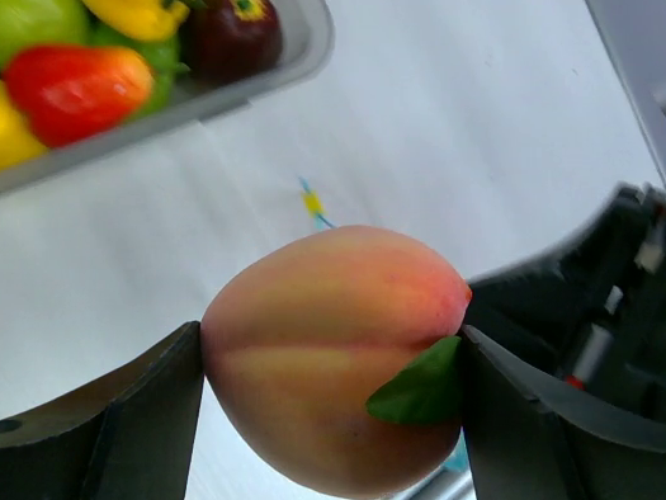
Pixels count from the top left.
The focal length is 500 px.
### Let me know the depth of point (450, 391). In cm, please. Leave out the unit.
12.2

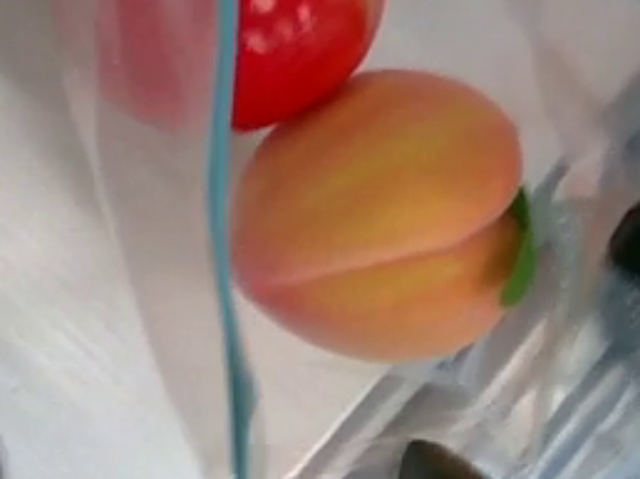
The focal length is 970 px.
### Let me know the depth of point (341, 333). In cm, please. Leave out the unit.
23.6

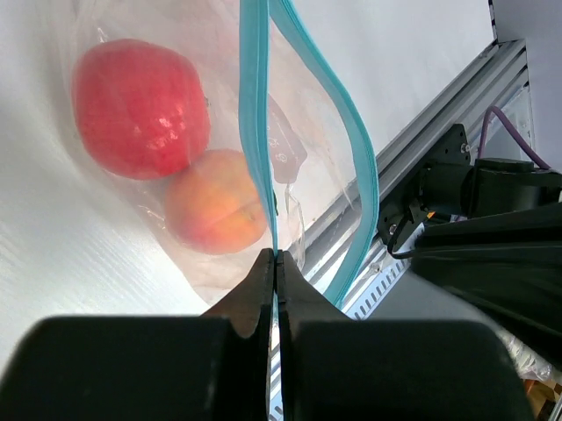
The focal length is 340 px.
### Let me know the depth of point (68, 267). In cm, please. Leave out the unit.
24.0

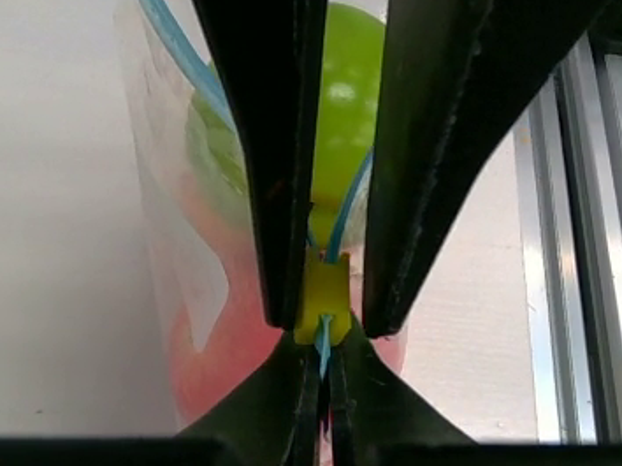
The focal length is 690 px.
### Let me know the depth of point (478, 291). In cm, please. Leave out the unit.
32.9

